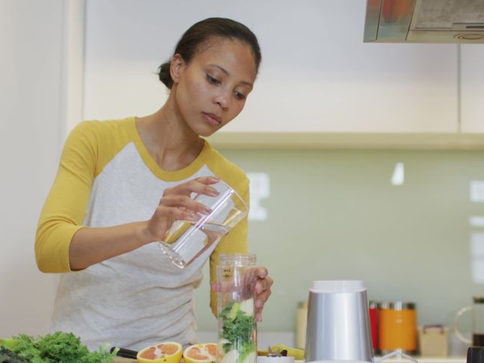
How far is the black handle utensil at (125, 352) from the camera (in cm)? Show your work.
Opposite edges: (109, 350), (136, 356)
True size ≈ 5.0 cm
Size in pixels = √((136 - 109)² + (356 - 350)²) = 28 px
Focal length ≈ 820 px
Depth = focal length · true size / size in pixels = 820 · 5.0 / 28 = 146.4 cm
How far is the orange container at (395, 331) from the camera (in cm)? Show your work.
Opposite edges: (406, 301), (406, 352)
True size ≈ 18.0 cm
Size in pixels = 352 - 301 = 51 px
Depth = focal length · true size / size in pixels = 820 · 18.0 / 51 = 289.4 cm
